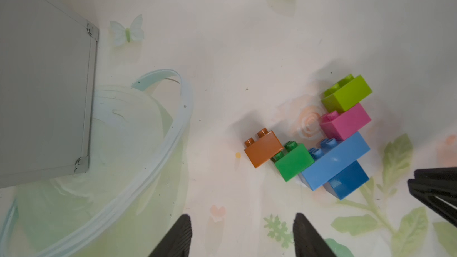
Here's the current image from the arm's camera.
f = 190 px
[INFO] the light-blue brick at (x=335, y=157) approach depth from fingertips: 79mm
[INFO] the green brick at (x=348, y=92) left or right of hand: Right
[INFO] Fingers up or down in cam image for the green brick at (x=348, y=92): Up
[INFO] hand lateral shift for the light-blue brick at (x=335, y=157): Right 86mm
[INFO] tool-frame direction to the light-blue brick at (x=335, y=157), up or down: Down
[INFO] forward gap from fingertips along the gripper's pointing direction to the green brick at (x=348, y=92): 112mm
